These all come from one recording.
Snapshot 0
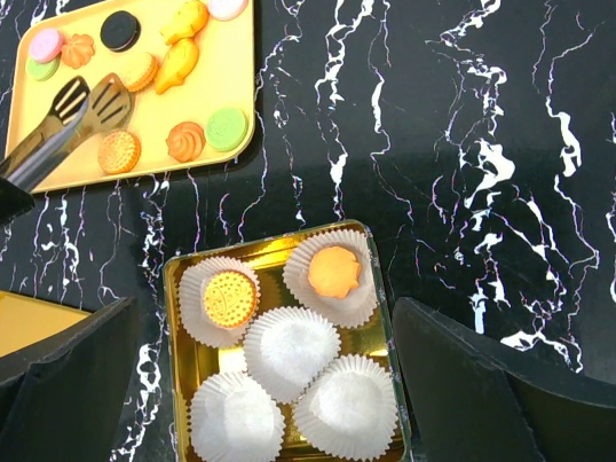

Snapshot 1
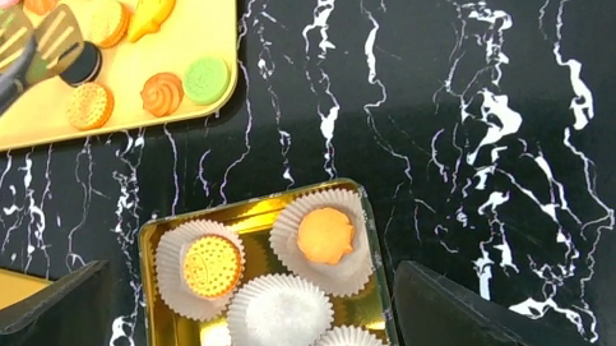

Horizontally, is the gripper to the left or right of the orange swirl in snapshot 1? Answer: right
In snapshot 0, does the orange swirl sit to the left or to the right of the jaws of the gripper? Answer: left
